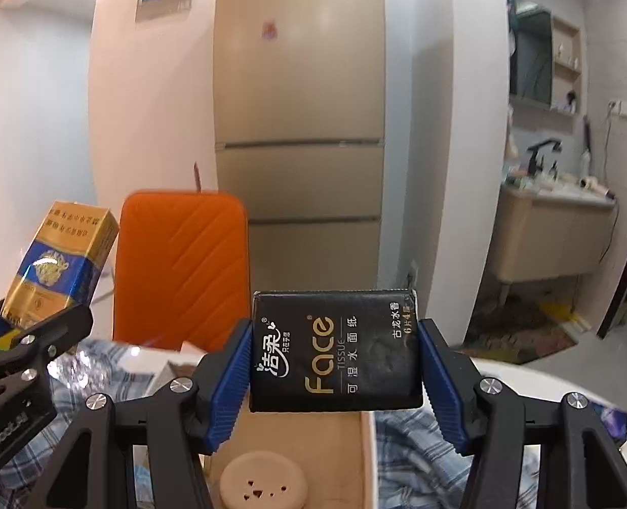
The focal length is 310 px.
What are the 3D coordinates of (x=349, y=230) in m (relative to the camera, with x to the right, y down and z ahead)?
(0.114, -0.077, 0.988)

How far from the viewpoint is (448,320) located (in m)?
1.26

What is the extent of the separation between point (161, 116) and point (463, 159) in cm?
134.1

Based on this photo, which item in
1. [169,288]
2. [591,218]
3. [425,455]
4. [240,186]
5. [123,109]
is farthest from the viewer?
[123,109]

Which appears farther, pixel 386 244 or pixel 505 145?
pixel 386 244

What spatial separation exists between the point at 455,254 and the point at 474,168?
0.34 metres

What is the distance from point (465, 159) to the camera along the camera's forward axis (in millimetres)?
960

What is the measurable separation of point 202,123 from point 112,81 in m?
0.60

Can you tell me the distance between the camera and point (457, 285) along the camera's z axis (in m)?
1.18

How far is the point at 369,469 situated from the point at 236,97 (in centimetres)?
91.3

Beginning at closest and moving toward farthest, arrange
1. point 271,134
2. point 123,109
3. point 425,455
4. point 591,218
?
point 425,455, point 271,134, point 591,218, point 123,109

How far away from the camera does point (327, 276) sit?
1057 millimetres

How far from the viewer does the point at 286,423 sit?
30.4cm

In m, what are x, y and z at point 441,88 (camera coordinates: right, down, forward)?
(0.459, -0.603, 0.945)

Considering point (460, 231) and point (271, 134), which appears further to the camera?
point (460, 231)

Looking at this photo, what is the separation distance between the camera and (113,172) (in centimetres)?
137.3

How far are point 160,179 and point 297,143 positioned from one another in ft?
2.96

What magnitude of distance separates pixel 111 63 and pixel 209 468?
175.1cm

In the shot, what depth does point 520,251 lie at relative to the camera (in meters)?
1.10

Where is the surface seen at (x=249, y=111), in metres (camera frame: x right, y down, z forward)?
(-0.192, -0.415, 0.826)

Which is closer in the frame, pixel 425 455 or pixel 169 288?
pixel 425 455

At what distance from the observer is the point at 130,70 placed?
115.3cm

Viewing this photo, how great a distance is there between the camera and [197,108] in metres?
1.26
